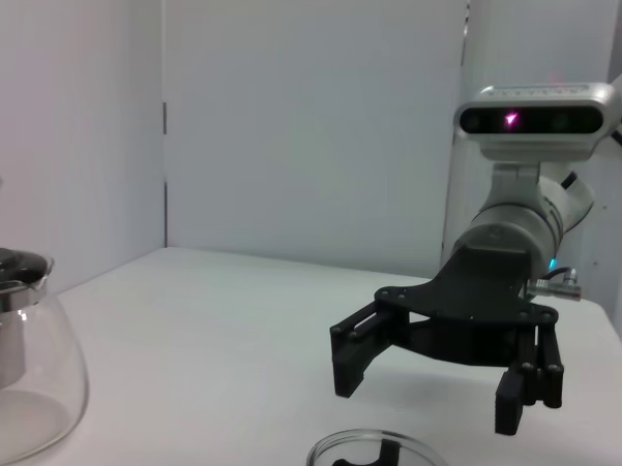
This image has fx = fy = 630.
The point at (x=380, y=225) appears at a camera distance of 88 centimeters.
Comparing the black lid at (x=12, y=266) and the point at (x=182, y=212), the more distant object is the point at (x=182, y=212).
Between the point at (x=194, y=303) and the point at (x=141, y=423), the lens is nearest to the point at (x=141, y=423).
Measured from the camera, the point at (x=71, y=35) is 69 centimeters away.
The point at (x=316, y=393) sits 50 centimeters from the camera.
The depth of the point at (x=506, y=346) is 33 centimeters.
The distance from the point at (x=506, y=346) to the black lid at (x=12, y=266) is 30 centimeters.
